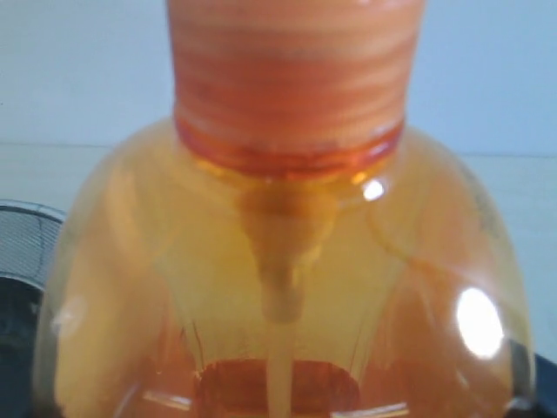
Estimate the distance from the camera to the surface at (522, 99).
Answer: The surface at (522, 99) sits about 41.2 centimeters away.
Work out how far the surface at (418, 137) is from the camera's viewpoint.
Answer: I'd say 44.2 centimeters.
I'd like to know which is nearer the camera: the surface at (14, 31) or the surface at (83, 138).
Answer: That's the surface at (14, 31).
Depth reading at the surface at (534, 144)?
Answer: The depth is 44.5 centimeters.
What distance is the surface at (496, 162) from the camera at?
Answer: The camera is 44.7 centimeters from the surface at (496, 162).
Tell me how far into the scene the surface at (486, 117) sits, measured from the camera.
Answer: That's 42.7 centimeters.
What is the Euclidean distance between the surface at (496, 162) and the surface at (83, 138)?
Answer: Approximately 43.2 centimeters.
